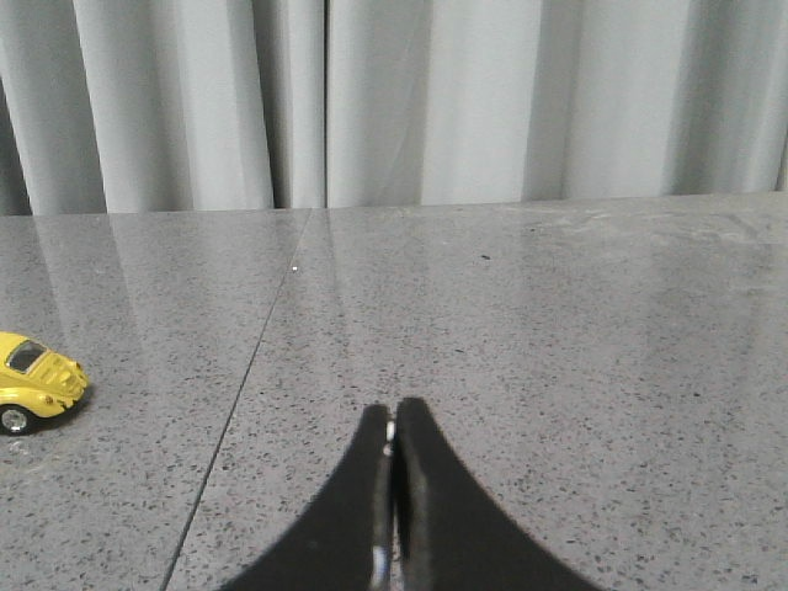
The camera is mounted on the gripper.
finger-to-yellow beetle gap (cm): 25.0
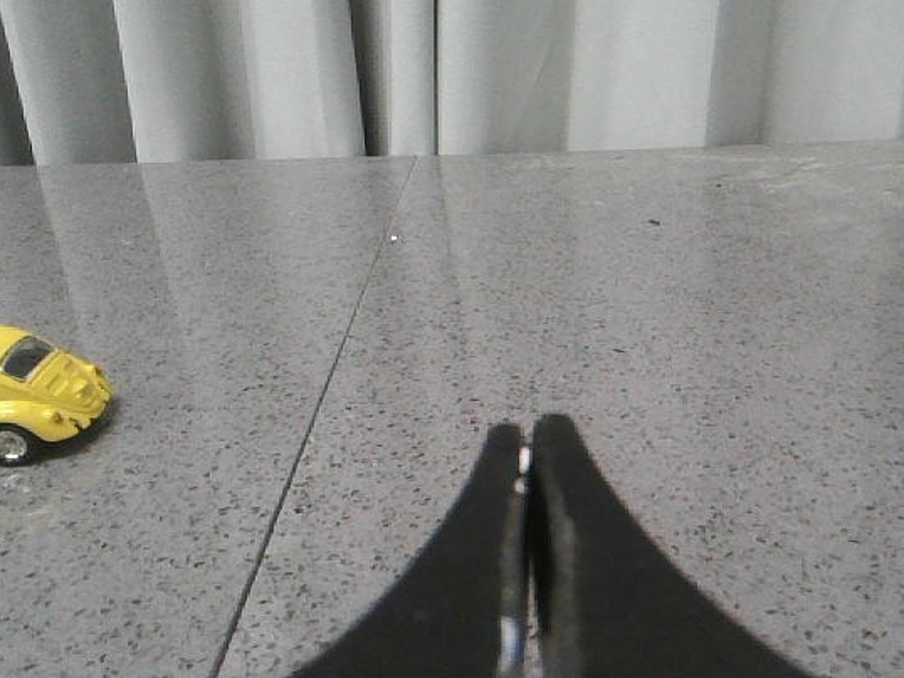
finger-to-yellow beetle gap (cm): 25.0
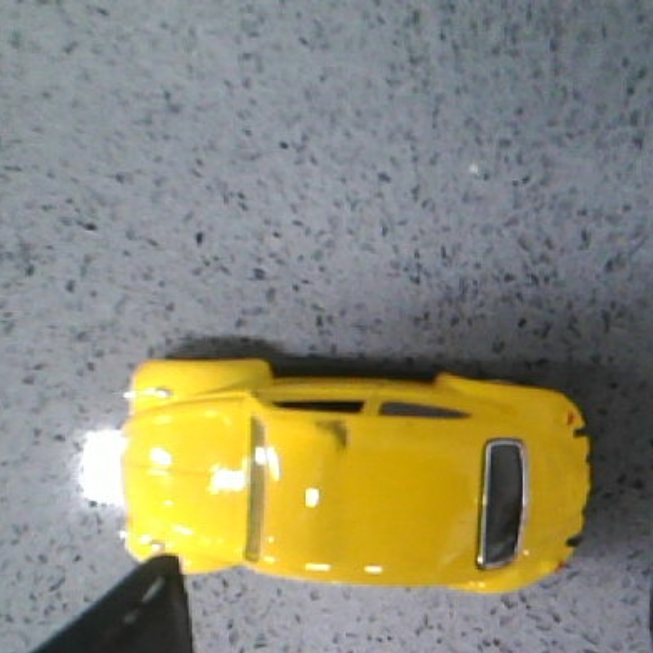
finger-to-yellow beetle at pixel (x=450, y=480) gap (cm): 4.8
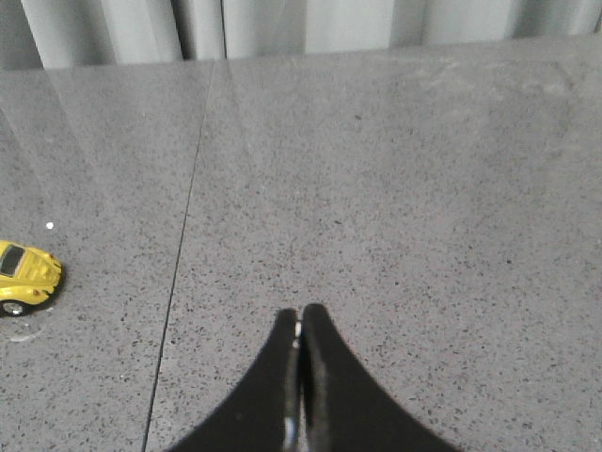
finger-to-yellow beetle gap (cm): 26.2
